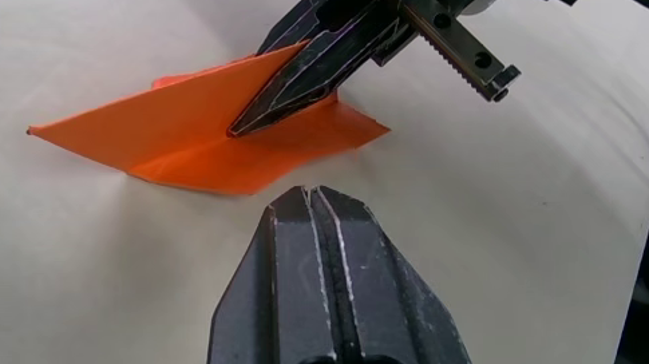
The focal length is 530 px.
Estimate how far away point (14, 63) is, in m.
0.201
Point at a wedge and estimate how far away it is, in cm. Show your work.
Pixel: (177, 125)
Edges: (193, 74), (224, 193)
Apparent size = √((224 - 193)² + (193 - 74)²) = 123 px
True size ≈ 4.1 cm
Depth = focal length · true size / apparent size = 530 · 4.1 / 123 = 17.7 cm
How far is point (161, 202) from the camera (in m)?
0.182
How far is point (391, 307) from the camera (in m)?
0.065
